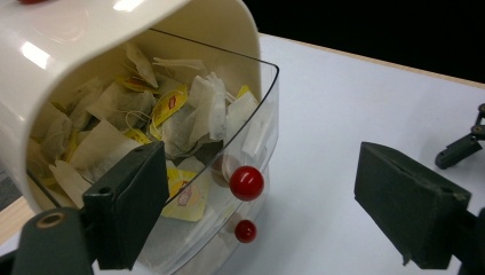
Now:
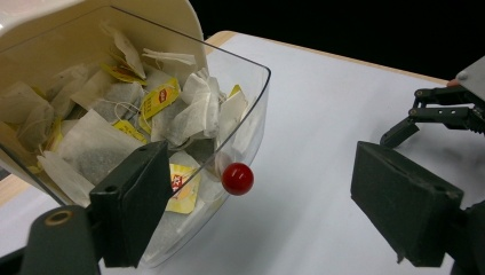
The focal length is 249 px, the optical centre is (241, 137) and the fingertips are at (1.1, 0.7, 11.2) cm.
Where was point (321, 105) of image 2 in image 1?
[360, 116]
